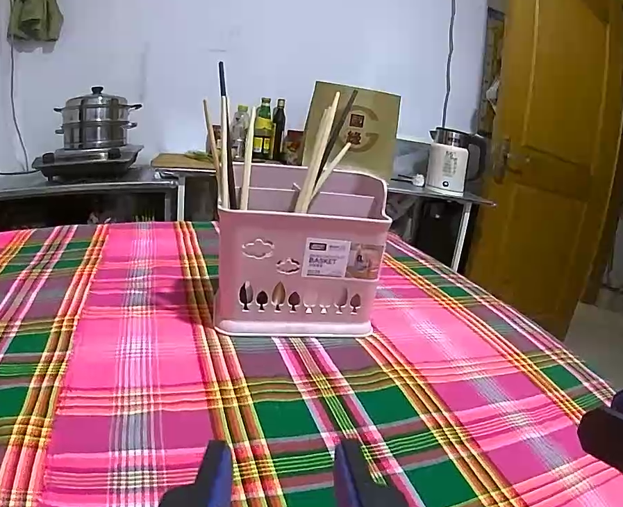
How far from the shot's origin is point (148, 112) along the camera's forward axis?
1.572 metres

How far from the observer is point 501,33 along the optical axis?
175.3cm

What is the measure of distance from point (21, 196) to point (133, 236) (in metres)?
0.836

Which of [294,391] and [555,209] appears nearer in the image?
[294,391]

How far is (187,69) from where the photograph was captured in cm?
156.4

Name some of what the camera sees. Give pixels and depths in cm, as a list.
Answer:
- pink basket [303,275]: 36.3 cm

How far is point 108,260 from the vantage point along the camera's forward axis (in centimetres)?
50.4

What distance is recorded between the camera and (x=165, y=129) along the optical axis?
1609 mm

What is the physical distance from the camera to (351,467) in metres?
0.097

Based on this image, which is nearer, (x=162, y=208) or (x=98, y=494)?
(x=98, y=494)

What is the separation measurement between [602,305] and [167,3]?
12.146 feet

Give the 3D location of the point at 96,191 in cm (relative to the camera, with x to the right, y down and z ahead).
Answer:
(-62.8, -20.9, 115.7)

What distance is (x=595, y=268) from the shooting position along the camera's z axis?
9.581ft

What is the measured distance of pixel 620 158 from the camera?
2.630 m

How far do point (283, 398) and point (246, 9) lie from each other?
1.699m

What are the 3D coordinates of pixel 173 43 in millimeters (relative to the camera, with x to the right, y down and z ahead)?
(-520, -870, 1515)

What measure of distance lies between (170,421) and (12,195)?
4.006ft

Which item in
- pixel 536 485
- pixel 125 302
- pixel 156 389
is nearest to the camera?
pixel 536 485
